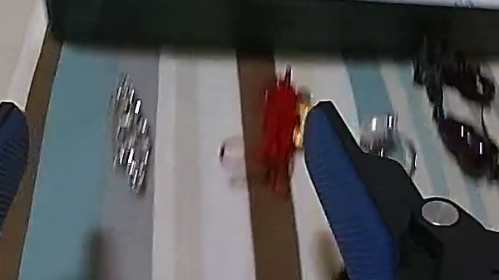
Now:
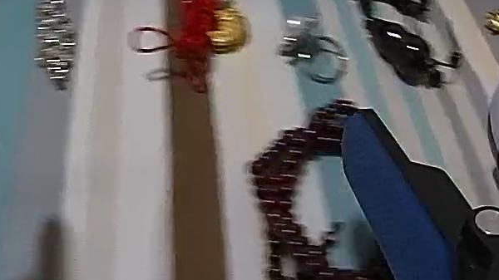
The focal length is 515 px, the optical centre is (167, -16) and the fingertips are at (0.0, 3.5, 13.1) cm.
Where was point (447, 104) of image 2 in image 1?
out of view
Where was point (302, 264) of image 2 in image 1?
out of view
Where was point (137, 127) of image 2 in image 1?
[219, 240]
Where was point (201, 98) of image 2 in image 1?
[285, 207]
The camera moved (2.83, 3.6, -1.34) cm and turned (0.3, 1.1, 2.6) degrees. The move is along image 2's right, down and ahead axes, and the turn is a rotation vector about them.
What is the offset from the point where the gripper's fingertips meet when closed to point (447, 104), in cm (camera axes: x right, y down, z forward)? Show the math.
Same point in image 1: out of view, so can't triangulate
Depth ≈ 18.2 cm
Right of the camera ≈ 11.3 cm
Down from the camera ≈ 4.9 cm
Offset = (right, down, depth) - fingertips = (11.3, 4.9, 18.2) - (0.0, 3.5, 13.1) = (11.3, 1.4, 5.1) cm
Between the fingers? no
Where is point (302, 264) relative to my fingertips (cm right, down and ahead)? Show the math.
Same point in image 1: out of view, so can't triangulate
Depth ≈ 12.6 cm
Right of the camera ≈ 3.8 cm
Down from the camera ≈ 7.9 cm
Offset = (right, down, depth) - fingertips = (3.8, 7.9, 12.6) - (0.0, 3.5, 13.1) = (3.8, 4.4, -0.5) cm
Between the fingers? no
